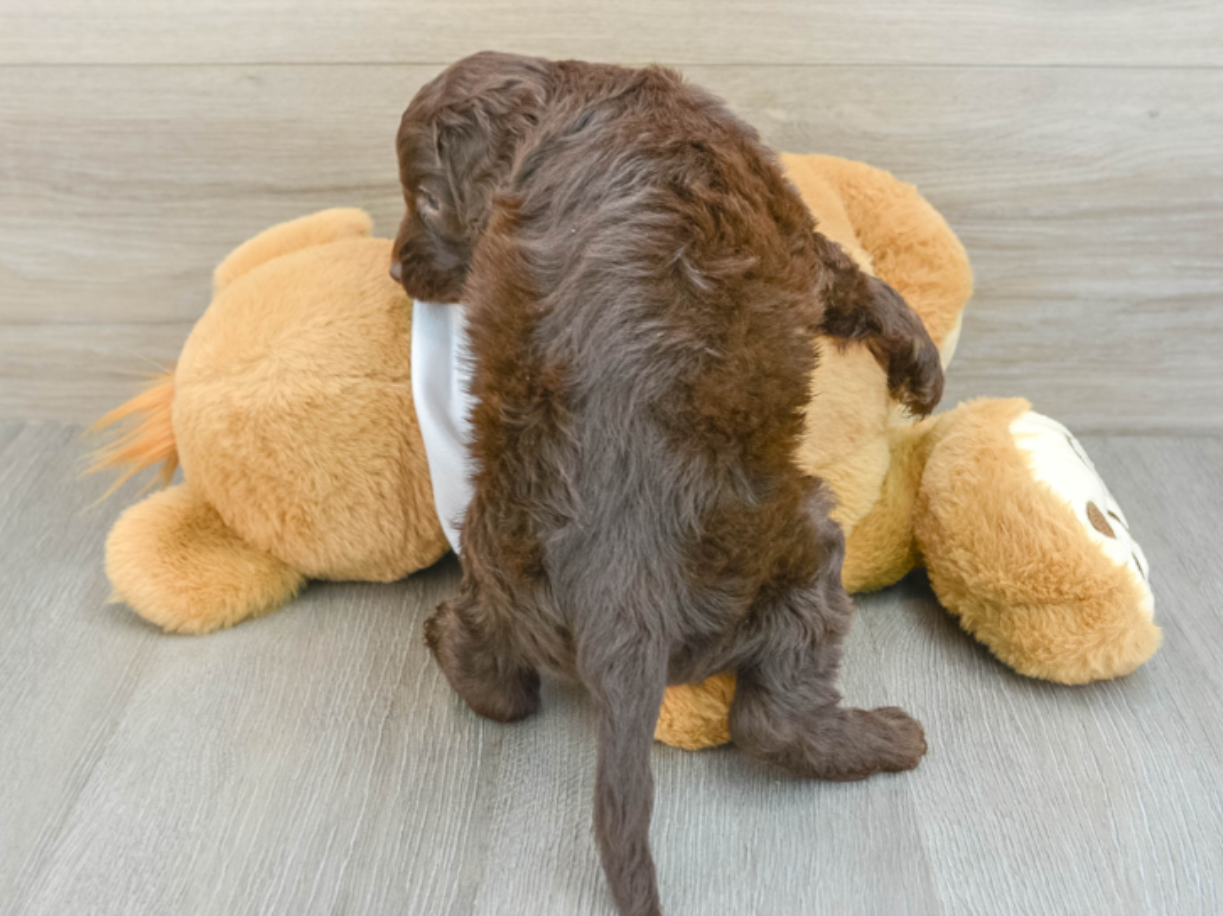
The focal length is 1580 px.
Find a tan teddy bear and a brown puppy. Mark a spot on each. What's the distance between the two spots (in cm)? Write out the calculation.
Tan teddy bear: at (368, 493), depth ≈ 70.2 cm
Brown puppy: at (643, 417), depth ≈ 54.5 cm
Gap across the image ≈ 12.3 cm
Depth gap = 70.2 − 54.5 = 15.7 cm
Straight-line distance = √(gap across the image² + depth gap²) = √(12.3² + 15.7²) = 19.9 cm
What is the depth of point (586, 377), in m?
0.546
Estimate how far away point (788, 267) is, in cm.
56.6
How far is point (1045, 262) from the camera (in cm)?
82.0
